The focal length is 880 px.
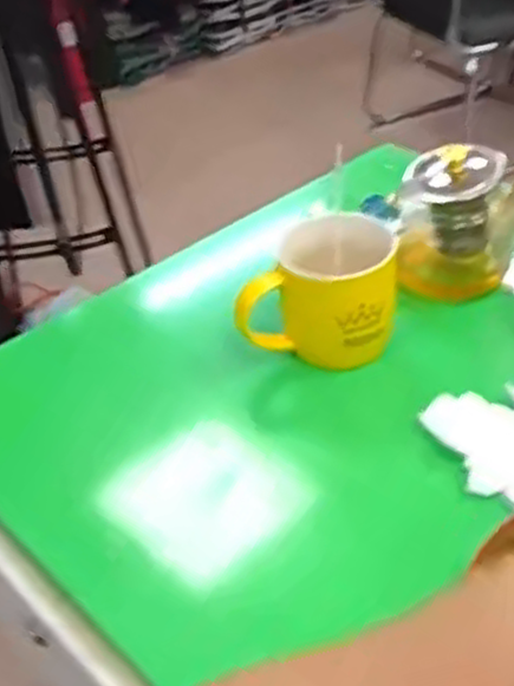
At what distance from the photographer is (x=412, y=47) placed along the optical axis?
8.508ft

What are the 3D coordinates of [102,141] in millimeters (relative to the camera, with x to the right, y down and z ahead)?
(-287, -380, 1650)

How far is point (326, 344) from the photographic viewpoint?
2.044 ft

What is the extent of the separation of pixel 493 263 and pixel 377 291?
138mm

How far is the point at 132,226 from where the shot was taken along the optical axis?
5.861 ft

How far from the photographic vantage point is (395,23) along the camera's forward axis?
93.49 inches

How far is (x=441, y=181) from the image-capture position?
2.298 ft

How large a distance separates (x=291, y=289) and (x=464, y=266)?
16.2 cm

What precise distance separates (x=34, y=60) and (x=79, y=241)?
1.028 ft

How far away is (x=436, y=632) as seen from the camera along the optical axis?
0.828 ft

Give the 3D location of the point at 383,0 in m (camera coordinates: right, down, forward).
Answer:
(0.339, -0.919, 2.284)

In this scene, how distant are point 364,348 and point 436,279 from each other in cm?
10.4

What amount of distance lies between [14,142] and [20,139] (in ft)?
0.041

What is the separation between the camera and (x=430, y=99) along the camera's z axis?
257.8 centimetres

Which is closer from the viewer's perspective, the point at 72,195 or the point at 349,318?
the point at 349,318

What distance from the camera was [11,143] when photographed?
1595 mm

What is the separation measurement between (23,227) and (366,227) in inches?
50.48

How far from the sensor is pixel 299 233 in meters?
0.626

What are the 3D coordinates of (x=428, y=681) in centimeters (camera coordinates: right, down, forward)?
(4.8, 9.4, 24.6)
